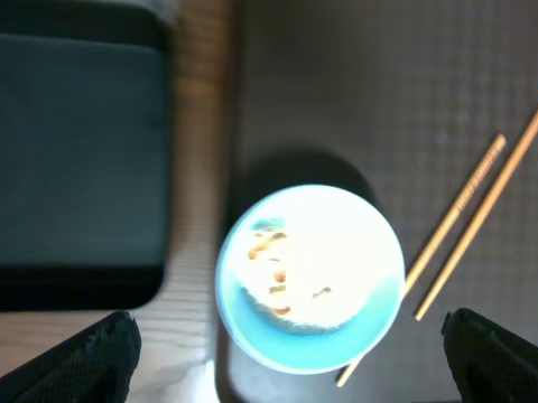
> In gripper coordinates, how is the small light-blue bowl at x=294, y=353 offset from the fingertips, in cm?
Right 0.4 cm, down 12.9 cm and forward 10.6 cm
> If the end effector travels 30 cm straight along where it's pointed, does it stop short of the black tray at x=383, y=84?
No
> The black tray at x=383, y=84 right of the gripper?
Yes
> Report the black tray at x=383, y=84's offset above or below the gripper's aim line in the tool frame. Report lengths in cm.
Up 3.0 cm
